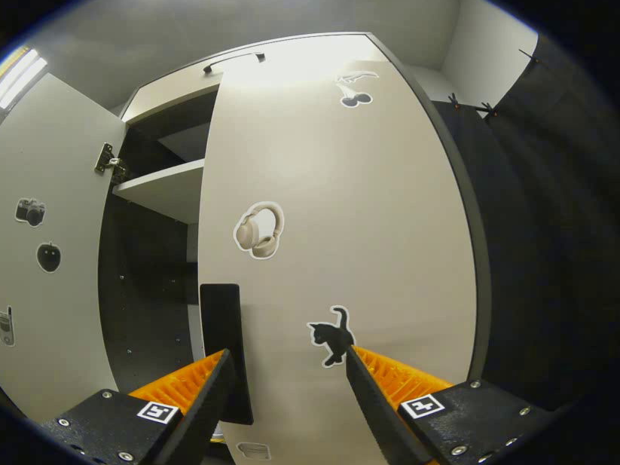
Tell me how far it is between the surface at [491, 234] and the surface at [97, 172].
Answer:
984 millimeters
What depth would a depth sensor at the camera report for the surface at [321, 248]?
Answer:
202 millimeters
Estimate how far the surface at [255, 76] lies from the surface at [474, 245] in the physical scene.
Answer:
373 millimeters
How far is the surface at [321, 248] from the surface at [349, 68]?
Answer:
290 millimeters
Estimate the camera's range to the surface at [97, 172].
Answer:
274 millimeters
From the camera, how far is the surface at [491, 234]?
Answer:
599 millimeters
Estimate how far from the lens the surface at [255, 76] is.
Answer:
285 millimeters
